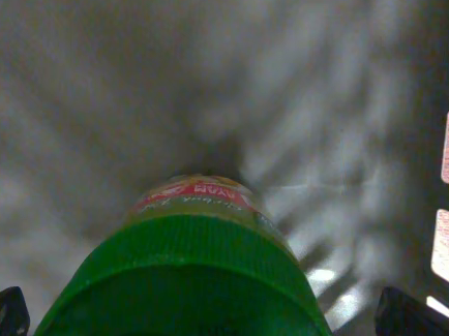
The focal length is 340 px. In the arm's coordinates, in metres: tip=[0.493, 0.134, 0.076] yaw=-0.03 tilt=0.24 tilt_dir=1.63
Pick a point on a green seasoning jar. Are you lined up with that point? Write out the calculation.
Green seasoning jar: at (185, 297)
Spot straight below the gripper: (208, 238)
Offset right in the picture ≈ -0.004 m
Offset up in the picture ≈ 0.017 m, ignoring height (the point only appears below the landing spot because of the viewpoint)
Picture right, in the arm's axes = (cos(yaw), sin(yaw)) = (cos(-0.03), sin(-0.03)) = (1.000, -0.030)
Picture up, in the arm's axes = (-sin(yaw), cos(yaw)) = (0.030, 1.000)
Move = offset right × picture right + offset up × picture up = -0.004 × (1.000, -0.030) + 0.017 × (0.030, 1.000) = (-0.003, 0.017) m
Goal = tip + move = (0.493, 0.134) + (-0.003, 0.017) = (0.490, 0.151) m
Distance to move = √((-0.003)² + 0.017²) = 0.017 m
Lined up (within 0.02 m)? 0.017 < 0.02, so yes
